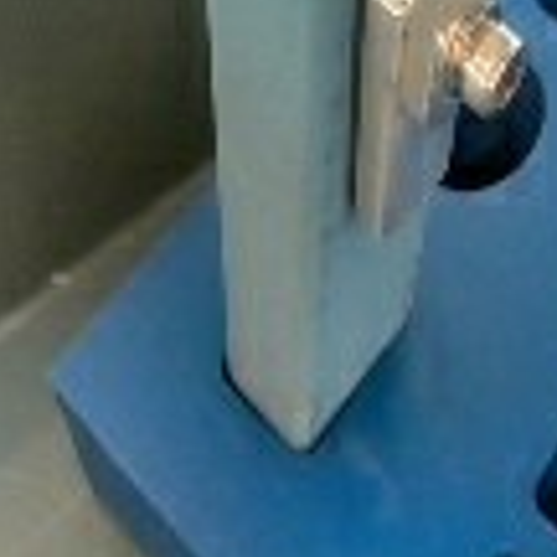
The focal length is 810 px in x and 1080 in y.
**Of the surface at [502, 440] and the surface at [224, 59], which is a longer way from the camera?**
surface at [502, 440]

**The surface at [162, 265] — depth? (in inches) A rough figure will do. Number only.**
8

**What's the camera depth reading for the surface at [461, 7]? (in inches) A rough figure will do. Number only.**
4

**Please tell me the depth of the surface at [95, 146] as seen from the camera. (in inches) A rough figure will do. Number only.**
10

